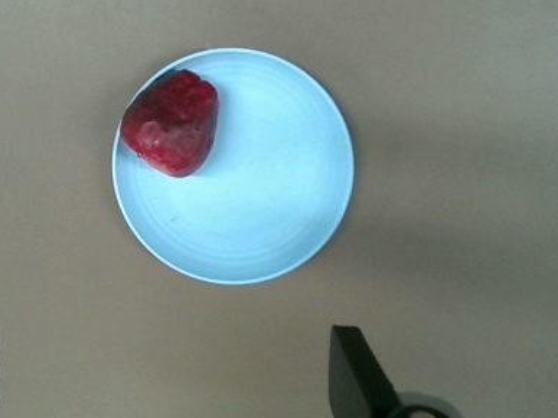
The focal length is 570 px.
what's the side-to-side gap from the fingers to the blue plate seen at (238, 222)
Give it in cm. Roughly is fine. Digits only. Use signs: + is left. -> -4
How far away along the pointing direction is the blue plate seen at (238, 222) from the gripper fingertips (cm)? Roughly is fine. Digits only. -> 33
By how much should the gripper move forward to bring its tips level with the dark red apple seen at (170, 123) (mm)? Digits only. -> 253
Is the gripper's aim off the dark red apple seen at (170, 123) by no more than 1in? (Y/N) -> N
